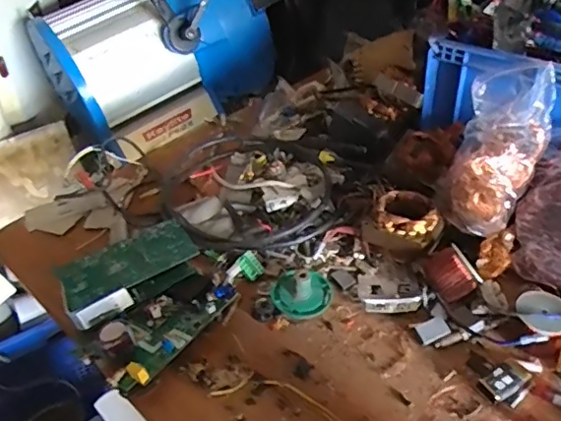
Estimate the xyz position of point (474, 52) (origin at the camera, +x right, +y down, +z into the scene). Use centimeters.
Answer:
(24.5, -19.9, 68.9)

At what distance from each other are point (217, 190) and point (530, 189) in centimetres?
42.3

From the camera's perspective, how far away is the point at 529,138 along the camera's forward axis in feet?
1.98

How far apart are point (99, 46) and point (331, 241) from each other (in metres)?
0.64

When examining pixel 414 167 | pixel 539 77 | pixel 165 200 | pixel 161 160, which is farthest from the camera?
pixel 161 160

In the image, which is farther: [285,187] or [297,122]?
[297,122]

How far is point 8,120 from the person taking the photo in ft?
3.97

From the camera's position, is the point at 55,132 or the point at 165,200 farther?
the point at 55,132

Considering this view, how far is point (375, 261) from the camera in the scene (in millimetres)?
638

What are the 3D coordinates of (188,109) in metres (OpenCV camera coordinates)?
(-0.196, -0.215, 1.164)

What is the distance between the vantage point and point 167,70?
111.3 cm

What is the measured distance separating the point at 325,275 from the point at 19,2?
2.868ft

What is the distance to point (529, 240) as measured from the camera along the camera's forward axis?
0.60 meters

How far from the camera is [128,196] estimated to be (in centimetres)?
78.4

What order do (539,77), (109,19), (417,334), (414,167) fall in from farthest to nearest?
(109,19) → (414,167) → (539,77) → (417,334)

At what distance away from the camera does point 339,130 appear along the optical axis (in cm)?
80.5

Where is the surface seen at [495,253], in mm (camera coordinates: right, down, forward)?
(240, 48, 610)

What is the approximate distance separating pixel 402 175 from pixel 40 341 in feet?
2.72

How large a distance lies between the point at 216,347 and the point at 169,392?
0.07 m

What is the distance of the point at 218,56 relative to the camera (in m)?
1.14

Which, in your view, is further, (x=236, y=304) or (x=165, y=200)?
(x=165, y=200)

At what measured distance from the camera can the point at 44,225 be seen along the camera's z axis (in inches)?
29.37

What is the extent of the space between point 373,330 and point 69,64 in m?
0.82
